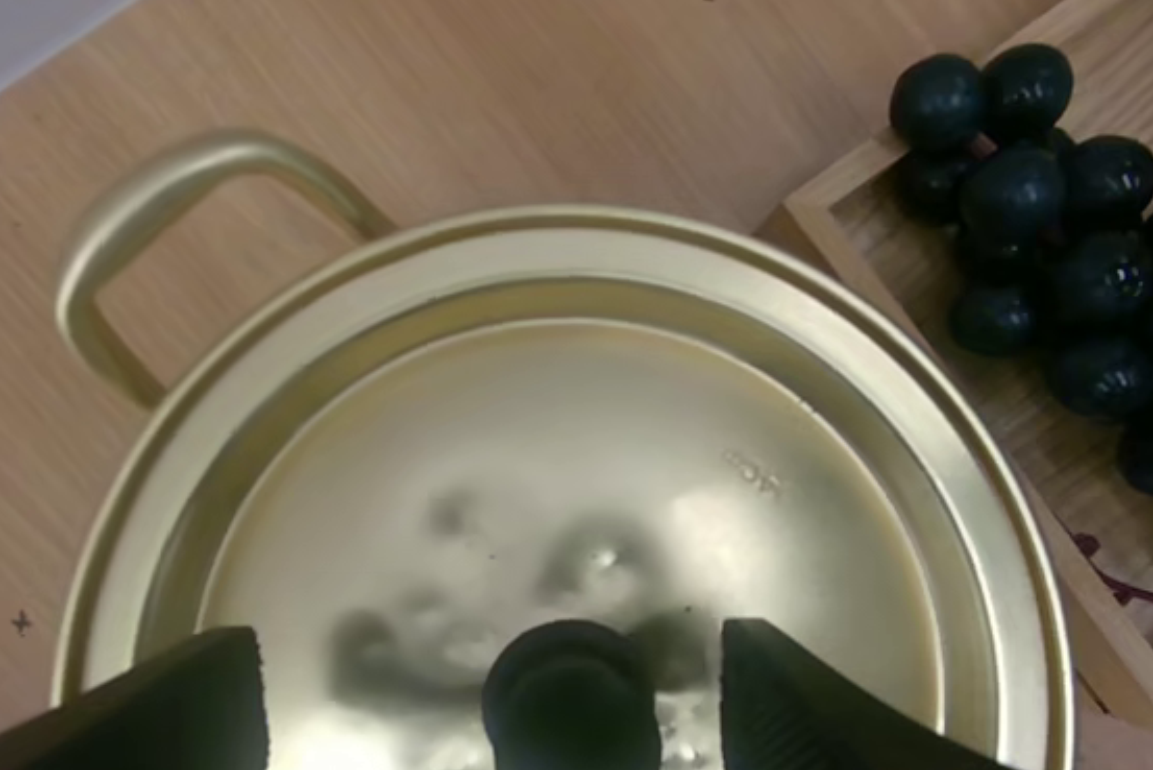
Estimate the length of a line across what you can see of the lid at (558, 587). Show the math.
Actual size ≈ 16.6 cm
Endpoints: (76, 587), (1051, 587)
Size in the image = 1051 − 76 = 975 px
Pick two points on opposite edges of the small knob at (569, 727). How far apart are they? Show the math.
Actual size ≈ 2.3 cm
Endpoints: (488, 738), (653, 716)
Size in the image = √((653 − 488)² + (738 − 716)²) = 166 px
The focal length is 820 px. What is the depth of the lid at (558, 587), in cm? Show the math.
Depth = focal length × actual size / size in the image = 820 × 16.6 / 975 = 14.0 cm
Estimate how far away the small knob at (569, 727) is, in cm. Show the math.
Depth = focal length × actual size / size in the image = 820 × 2.3 / 166 = 11.4 cm
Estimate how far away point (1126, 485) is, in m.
0.21
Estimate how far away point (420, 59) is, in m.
0.22
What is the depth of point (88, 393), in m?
0.21
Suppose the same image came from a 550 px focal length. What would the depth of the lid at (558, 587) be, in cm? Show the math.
Depth = focal length × actual size / size in the image = 550 × 16.6 / 975 = 9.4 cm
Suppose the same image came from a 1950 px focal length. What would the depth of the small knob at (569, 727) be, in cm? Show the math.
Depth = focal length × actual size / size in the image = 1950 × 2.3 / 166 = 27.0 cm
